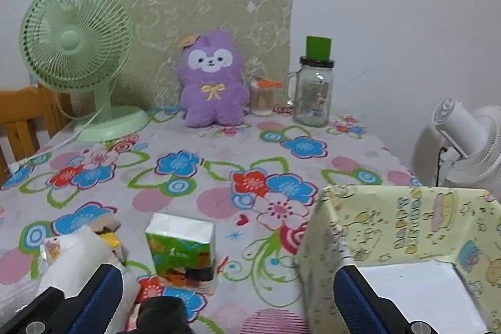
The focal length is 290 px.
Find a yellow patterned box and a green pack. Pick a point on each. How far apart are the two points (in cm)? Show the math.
Yellow patterned box: pixel (418, 225), depth ≈ 22.3 cm
Green pack: pixel (181, 248), depth ≈ 21.7 cm
Gap in the image plane ≈ 21.1 cm
Depth gap = 22.3 - 21.7 = 0.6 cm
Distance = √(gap in the image plane² + depth gap²) = √(21.1² + 0.6²) = 21.1 cm
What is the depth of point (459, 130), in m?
0.556
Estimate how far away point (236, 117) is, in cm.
57.8
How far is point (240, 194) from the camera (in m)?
0.380
